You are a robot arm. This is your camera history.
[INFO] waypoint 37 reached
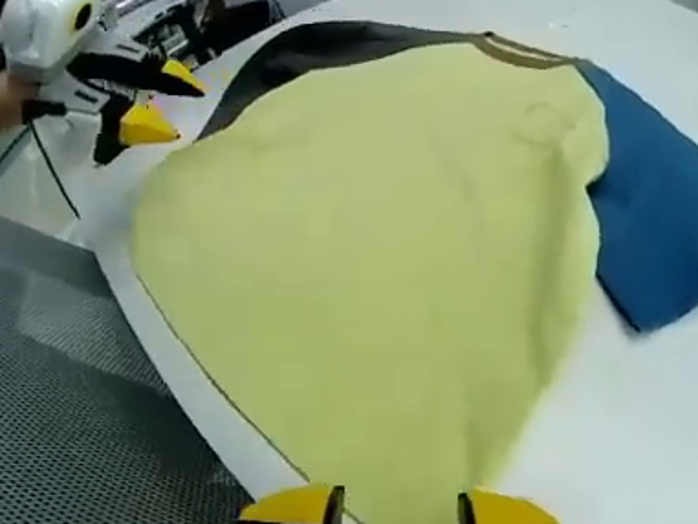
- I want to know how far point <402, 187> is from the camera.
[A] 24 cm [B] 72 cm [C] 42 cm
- A
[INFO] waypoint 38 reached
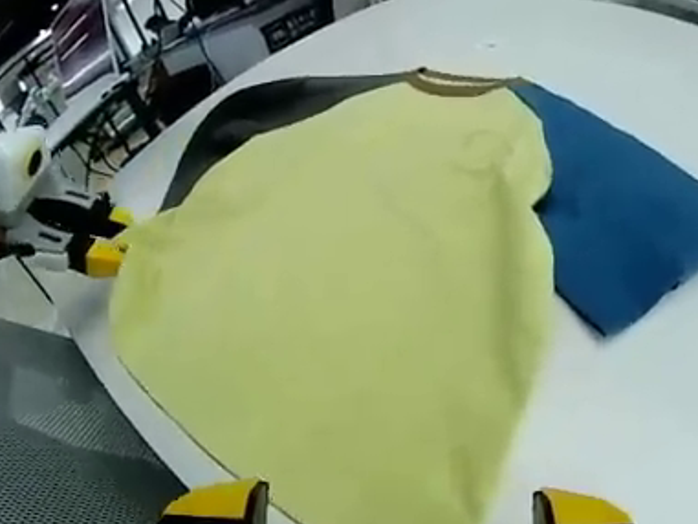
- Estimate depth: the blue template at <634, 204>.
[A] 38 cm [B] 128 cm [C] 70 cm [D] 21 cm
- D
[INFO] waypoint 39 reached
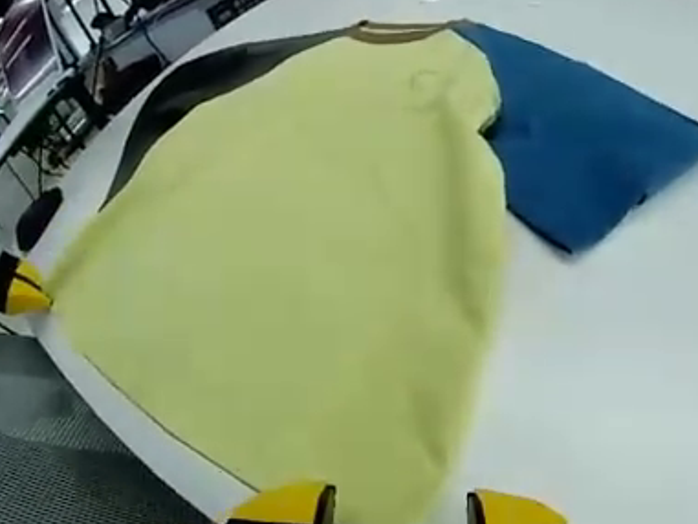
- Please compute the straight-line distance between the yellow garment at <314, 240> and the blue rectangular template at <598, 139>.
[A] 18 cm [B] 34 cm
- A
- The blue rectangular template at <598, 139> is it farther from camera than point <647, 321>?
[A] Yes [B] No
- A
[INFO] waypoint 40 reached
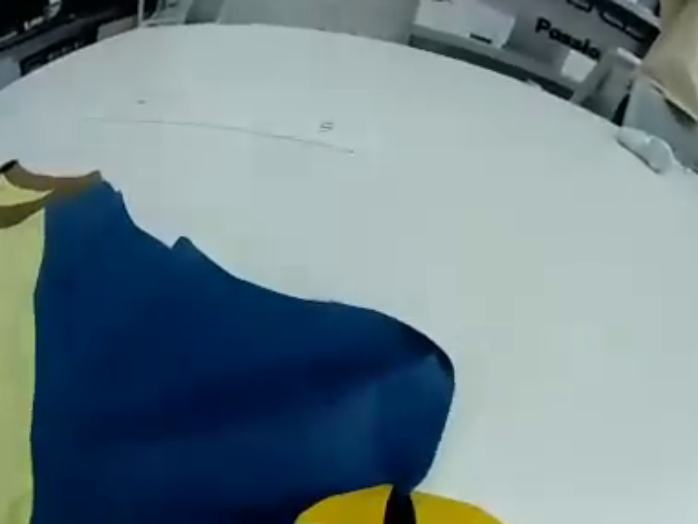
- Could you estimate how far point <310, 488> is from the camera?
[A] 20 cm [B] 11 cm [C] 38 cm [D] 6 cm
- B
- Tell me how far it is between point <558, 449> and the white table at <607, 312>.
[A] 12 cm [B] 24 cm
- A
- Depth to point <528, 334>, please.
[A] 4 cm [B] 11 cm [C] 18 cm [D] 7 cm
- C
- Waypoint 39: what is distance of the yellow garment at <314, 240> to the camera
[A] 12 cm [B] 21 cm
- B
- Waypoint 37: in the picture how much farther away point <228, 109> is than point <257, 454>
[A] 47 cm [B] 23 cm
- B
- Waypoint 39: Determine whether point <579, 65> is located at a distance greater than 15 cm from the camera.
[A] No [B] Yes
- B
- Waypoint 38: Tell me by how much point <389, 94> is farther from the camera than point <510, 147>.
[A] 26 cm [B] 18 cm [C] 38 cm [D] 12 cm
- D
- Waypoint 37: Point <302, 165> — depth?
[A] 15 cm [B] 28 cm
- B
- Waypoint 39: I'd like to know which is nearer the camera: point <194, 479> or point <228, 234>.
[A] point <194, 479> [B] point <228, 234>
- A
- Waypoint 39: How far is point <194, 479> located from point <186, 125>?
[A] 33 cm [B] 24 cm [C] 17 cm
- A
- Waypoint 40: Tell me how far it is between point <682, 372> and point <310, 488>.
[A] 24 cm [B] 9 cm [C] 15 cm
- A
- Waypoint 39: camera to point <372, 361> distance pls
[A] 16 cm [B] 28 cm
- A
